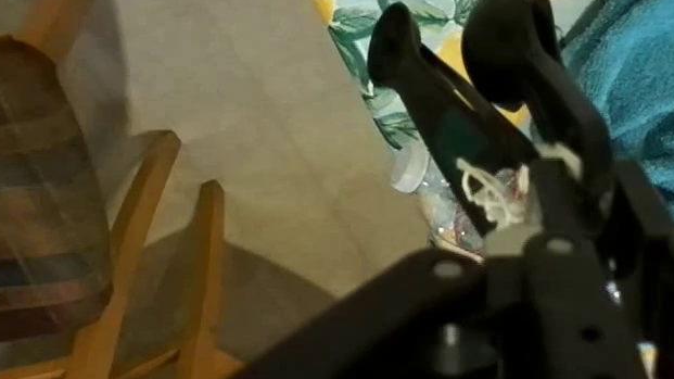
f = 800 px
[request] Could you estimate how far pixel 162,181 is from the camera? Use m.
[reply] 1.34 metres.
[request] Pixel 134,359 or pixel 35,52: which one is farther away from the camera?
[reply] Pixel 134,359.
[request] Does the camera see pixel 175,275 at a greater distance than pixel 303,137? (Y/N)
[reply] Y.
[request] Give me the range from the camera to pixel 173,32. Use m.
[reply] 1.30 metres.
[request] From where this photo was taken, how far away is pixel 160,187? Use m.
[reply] 1.33 metres.
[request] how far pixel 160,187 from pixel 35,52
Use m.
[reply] 0.51 metres.
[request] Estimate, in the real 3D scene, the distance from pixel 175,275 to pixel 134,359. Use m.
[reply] 0.35 metres.
